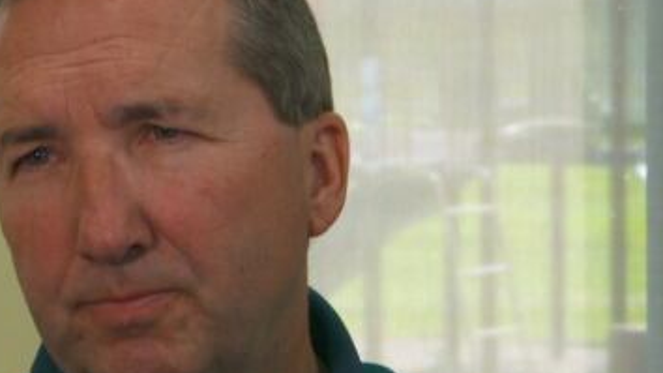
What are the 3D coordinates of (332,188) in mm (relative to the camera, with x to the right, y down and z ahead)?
(1, 2, 3654)

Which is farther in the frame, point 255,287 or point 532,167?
point 532,167

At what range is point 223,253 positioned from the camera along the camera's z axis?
3333 millimetres

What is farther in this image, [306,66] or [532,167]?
[532,167]

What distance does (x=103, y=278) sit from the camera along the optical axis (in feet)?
10.6

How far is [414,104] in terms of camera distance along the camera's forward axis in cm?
738

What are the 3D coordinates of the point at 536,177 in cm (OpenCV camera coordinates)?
(37, -2, 726)

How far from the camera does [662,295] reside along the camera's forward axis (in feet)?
23.2

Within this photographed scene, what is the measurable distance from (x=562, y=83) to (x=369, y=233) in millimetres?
487

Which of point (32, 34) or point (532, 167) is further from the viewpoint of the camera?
point (532, 167)

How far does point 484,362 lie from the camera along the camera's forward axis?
24.1 ft

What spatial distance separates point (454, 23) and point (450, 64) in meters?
0.07

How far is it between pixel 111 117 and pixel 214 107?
116mm

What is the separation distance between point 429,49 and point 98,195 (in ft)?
13.6

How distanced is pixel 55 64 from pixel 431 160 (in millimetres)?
4089

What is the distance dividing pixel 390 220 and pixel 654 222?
23.3 inches

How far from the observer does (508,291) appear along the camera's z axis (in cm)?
732

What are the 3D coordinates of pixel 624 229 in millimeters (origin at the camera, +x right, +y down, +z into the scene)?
(511, 75, 7117)

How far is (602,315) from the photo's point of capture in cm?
718

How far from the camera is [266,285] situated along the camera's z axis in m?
3.42

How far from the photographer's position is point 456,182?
7.36 metres
